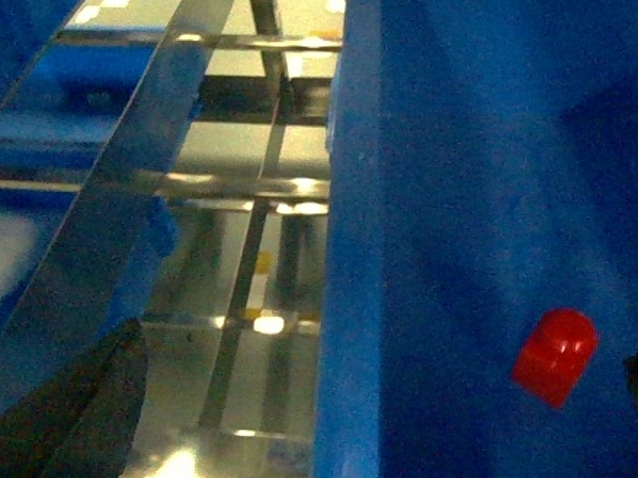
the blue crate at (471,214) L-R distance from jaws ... 83 mm right
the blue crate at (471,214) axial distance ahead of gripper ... 284 mm
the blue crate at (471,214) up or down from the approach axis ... down
